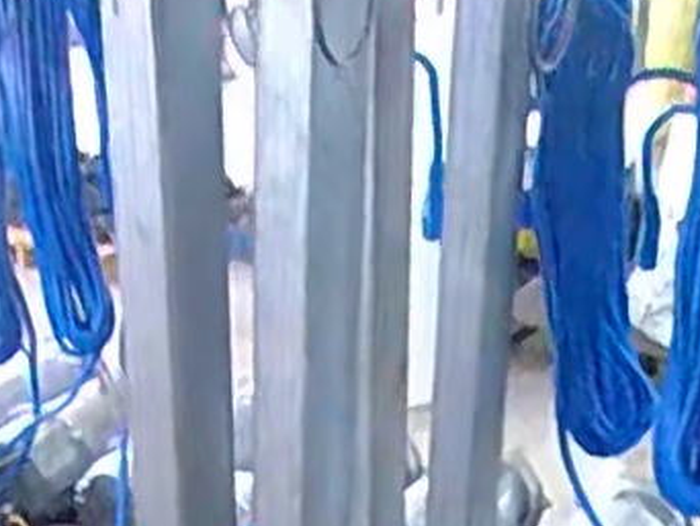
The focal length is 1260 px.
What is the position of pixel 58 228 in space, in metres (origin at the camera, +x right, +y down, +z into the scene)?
(-0.290, -0.034, 1.247)

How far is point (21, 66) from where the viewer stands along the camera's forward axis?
1170mm

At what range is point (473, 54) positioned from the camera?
0.856 m

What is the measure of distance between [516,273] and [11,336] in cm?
55.7

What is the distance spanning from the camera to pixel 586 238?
949 millimetres

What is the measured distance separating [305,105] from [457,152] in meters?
0.279

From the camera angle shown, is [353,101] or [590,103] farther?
[590,103]

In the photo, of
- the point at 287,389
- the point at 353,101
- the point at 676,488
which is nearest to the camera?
the point at 353,101

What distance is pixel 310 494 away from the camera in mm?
745

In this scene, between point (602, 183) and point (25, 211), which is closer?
point (602, 183)

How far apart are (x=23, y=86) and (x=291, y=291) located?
0.613 metres

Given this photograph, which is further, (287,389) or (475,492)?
(475,492)

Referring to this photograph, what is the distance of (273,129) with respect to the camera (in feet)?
2.030

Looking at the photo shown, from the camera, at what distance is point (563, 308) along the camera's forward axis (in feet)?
3.185

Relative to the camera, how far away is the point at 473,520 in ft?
3.128

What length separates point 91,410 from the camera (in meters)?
1.434

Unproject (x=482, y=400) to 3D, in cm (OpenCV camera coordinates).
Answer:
(10.0, 10.4, 94.9)

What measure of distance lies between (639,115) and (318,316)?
352 millimetres

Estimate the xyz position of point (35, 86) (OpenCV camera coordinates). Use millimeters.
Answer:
(-294, -164, 1185)

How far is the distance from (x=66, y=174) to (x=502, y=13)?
543 mm

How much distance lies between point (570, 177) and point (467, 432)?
20.3 cm

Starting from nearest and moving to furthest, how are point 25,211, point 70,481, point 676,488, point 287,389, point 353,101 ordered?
1. point 353,101
2. point 287,389
3. point 676,488
4. point 25,211
5. point 70,481

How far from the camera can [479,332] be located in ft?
3.047
